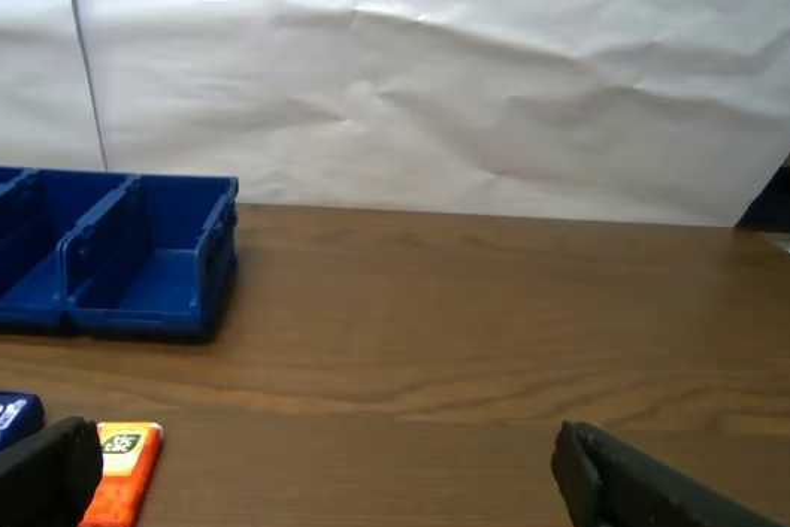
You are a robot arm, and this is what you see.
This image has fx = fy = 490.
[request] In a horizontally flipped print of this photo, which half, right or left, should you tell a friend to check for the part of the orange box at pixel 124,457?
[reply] right
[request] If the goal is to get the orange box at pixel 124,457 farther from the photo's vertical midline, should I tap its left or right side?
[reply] right
